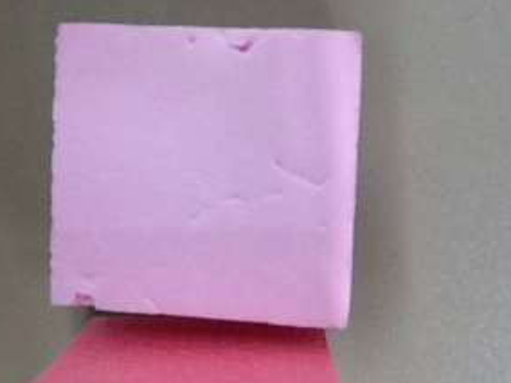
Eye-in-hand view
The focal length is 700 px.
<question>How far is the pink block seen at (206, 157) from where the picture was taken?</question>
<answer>Looks like 142 mm.</answer>
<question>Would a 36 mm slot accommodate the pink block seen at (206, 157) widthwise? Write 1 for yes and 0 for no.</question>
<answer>0</answer>
